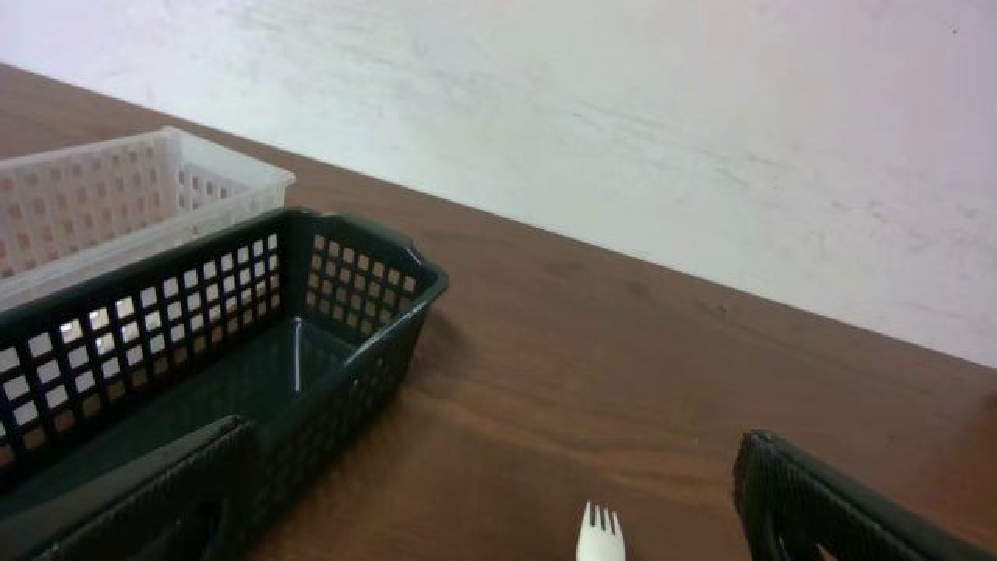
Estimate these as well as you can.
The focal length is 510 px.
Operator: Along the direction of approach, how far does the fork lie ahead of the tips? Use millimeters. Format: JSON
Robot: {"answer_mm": 122}
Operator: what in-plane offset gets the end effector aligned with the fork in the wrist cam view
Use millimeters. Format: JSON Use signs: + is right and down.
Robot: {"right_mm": 58, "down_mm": 174}
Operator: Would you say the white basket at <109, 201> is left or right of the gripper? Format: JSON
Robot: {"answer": "left"}
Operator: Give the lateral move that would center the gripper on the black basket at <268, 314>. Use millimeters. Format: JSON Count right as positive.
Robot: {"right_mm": -159}
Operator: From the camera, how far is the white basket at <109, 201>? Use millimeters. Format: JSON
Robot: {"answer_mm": 366}
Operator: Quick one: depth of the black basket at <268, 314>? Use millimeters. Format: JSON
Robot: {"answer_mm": 352}
